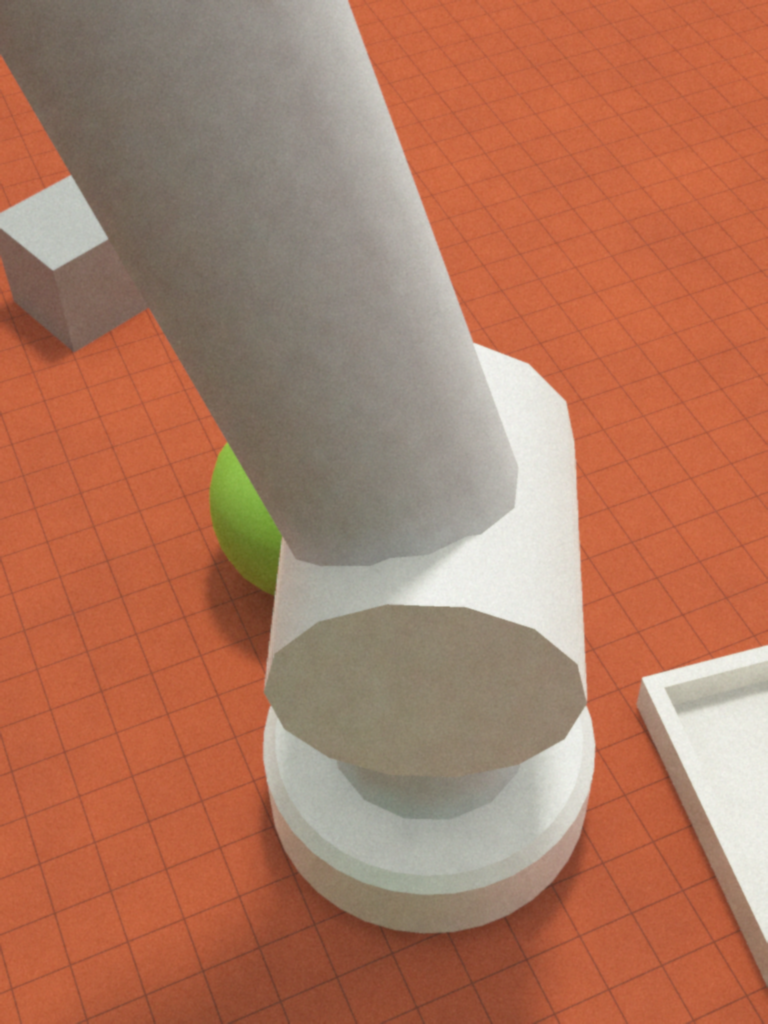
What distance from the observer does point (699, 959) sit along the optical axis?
1.411 feet

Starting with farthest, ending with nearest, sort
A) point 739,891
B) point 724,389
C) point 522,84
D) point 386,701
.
1. point 522,84
2. point 724,389
3. point 739,891
4. point 386,701

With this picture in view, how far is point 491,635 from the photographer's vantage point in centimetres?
32.6

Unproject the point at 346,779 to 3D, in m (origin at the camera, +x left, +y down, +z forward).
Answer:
(0.011, 0.081, 0.432)

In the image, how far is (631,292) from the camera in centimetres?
61.9

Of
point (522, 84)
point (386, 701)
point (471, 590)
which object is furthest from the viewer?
point (522, 84)

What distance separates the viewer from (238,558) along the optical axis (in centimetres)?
48.6

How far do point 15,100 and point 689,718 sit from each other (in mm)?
464

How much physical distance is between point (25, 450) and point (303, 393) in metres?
0.308

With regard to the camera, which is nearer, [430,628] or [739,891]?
[430,628]

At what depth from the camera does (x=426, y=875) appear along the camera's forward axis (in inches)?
16.21

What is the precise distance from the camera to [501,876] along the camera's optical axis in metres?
0.415

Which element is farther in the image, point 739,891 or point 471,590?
point 739,891

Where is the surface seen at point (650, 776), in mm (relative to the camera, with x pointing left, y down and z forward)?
(-87, 87, 470)

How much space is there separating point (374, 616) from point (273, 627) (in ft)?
0.134

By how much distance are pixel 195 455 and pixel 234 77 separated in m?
0.336

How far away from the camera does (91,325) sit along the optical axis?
60.1 centimetres

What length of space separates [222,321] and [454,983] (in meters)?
0.240

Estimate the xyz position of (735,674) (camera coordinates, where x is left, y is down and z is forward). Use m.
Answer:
(-0.117, 0.054, 0.479)

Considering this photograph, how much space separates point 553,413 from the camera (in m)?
0.378

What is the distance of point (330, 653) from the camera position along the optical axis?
0.335 m

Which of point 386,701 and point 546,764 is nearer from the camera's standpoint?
point 386,701

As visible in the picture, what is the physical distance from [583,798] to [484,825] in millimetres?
32
